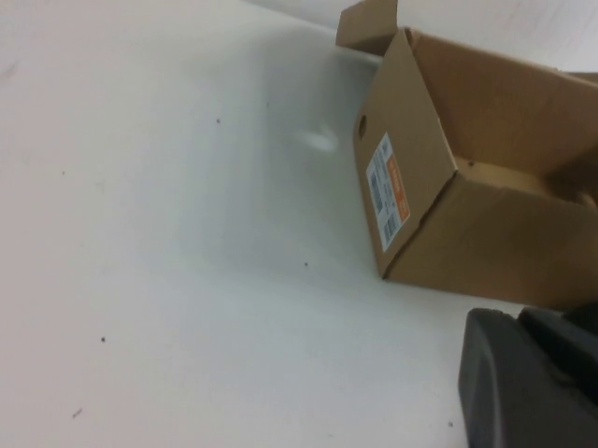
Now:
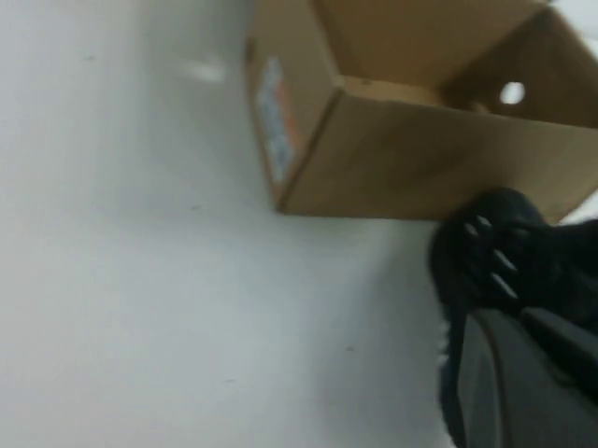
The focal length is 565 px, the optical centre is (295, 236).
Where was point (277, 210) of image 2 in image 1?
[380, 276]
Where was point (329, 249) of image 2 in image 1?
[426, 323]
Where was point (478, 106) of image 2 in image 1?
[587, 199]
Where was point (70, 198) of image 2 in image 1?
[193, 246]
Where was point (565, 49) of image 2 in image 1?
out of view
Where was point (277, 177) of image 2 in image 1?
[385, 246]
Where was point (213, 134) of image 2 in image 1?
[322, 200]
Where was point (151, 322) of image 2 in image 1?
[254, 372]
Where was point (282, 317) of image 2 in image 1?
[376, 385]
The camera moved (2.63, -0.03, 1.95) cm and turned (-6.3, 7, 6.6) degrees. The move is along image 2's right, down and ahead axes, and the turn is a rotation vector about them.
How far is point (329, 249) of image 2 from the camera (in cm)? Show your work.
Match in image 1: (426, 323)
Lens distortion: small
Corrected for the turn = (426, 323) rotated by (6.3, -7, -6.6) degrees = (359, 248)
Disparity in x = 359 - 329 = 30 px
Pixels from centre = 359 - 295 = 64 px
Depth = (focal length × move right - pixels from centre × move ahead) / disparity = (565 × 2.63 - 64 × 1.95) / 30 = (1485.95 - 124.8) / 30 = 1361.15 / 30 = 45.4 cm
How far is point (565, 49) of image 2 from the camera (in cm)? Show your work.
Match in image 1: out of view, so can't triangulate
Estimated depth ≈ 58.7 cm
